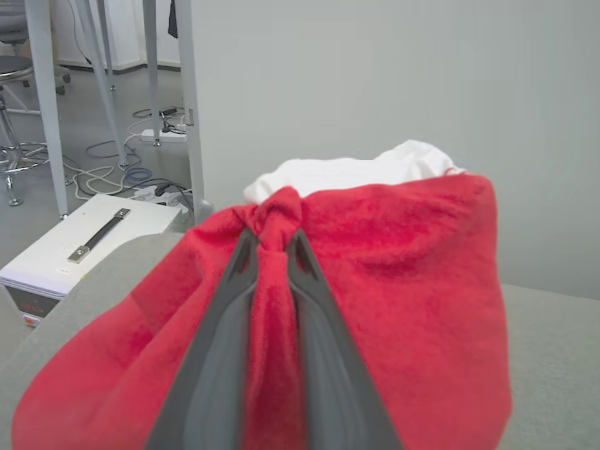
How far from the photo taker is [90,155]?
1284 mm

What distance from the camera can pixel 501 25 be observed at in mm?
412

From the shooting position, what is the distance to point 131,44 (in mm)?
2439

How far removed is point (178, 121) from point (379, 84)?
1.561m

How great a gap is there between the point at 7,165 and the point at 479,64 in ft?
4.732

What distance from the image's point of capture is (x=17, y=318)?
64.4cm

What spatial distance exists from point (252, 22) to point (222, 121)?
0.177 m

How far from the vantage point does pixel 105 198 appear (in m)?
0.779

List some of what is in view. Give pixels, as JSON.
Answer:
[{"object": "garment", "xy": [392, 250]}]

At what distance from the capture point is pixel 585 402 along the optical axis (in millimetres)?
297

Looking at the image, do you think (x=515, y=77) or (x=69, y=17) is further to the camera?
(x=69, y=17)

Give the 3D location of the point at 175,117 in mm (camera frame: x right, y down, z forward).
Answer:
(-774, -674, 1791)

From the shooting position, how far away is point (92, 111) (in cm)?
171.6

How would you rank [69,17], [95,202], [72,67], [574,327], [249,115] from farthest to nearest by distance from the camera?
[72,67], [69,17], [95,202], [249,115], [574,327]

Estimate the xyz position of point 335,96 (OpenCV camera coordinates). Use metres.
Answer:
(0.057, -0.210, 0.501)

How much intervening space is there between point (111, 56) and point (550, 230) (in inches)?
117.18

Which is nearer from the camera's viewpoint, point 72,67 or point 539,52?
point 539,52

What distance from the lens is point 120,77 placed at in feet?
7.887
